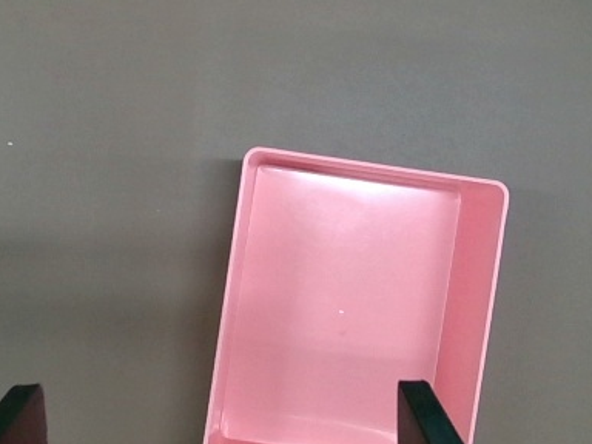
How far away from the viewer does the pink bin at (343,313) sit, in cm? Somewhere near 64.3 centimeters.
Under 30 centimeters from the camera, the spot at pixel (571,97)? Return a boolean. false
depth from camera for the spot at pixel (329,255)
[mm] The depth is 638 millimeters.
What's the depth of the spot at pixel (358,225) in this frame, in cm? The camera is 63.6 centimeters from the spot at pixel (358,225).
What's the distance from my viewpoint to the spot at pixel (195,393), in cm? Somewhere near 64.4 centimeters.
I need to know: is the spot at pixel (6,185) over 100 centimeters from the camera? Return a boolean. false
